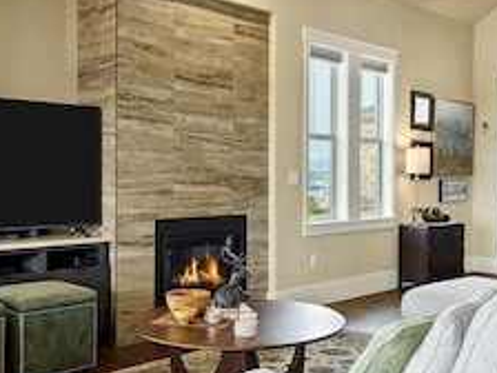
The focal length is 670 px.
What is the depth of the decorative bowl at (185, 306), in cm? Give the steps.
Edges: (165, 303), (209, 303)
Physical size: about 21.0 cm
Apparent size = 209 - 165 = 44 px
Depth = focal length * physical size / apparent size = 670 * 21.0 / 44 = 319.8 cm
